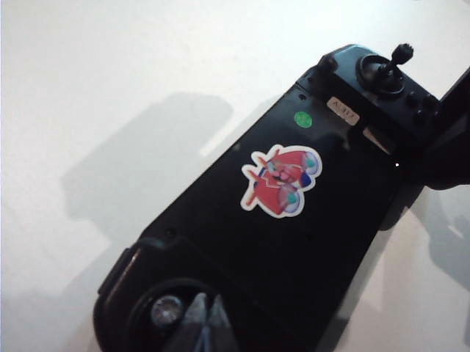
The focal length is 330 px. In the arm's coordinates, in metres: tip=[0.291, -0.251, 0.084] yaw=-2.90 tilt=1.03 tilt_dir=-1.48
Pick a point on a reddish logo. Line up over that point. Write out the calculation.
Reddish logo: pixel (284, 172)
Going straight down, the gripper lands at: (185, 327)
Offset right in the picture ≈ 0.038 m
Offset up in the picture ≈ 0.067 m
Picture right, in the arm's axes = (cos(yaw), sin(yaw)) = (cos(-2.90), sin(-2.90)) = (-0.971, -0.239)
Picture up, in the arm's axes = (-sin(yaw), cos(yaw)) = (0.239, -0.971)
Move = offset right * picture right + offset up * picture up = 0.038 * (-0.971, -0.239) + 0.067 * (0.239, -0.971) = (-0.021, -0.074) m
Target = tip + move = (0.291, -0.251) + (-0.021, -0.074) = (0.270, -0.325) m
Distance to move = sqrt((-0.021)^2 + (-0.074)^2) = 0.077 m
Lined up already (within 0.02 m)? 0.077 >= 0.02, so no
